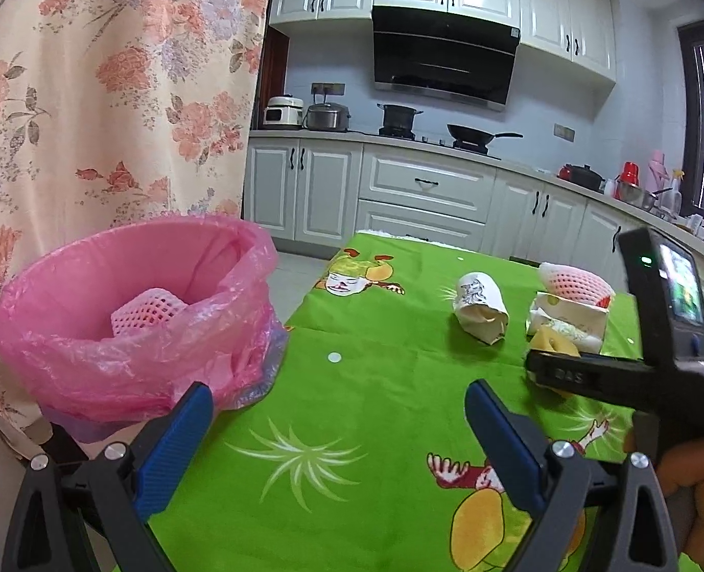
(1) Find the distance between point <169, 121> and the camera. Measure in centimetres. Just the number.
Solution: 38.9
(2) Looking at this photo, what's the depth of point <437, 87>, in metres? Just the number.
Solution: 1.743
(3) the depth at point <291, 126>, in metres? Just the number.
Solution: 1.807
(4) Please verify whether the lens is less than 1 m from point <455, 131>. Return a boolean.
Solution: False
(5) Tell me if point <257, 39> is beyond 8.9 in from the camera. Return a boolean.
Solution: True
